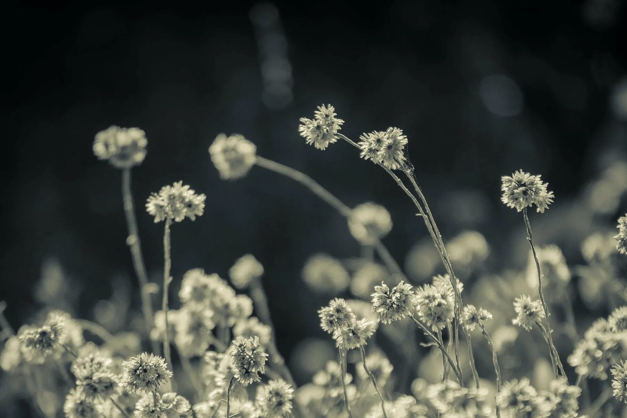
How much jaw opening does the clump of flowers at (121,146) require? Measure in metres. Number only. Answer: 0.016
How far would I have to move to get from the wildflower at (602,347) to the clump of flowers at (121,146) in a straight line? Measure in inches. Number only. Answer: 5.9
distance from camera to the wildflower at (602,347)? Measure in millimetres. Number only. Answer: 209
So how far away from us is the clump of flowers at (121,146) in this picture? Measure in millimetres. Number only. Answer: 228
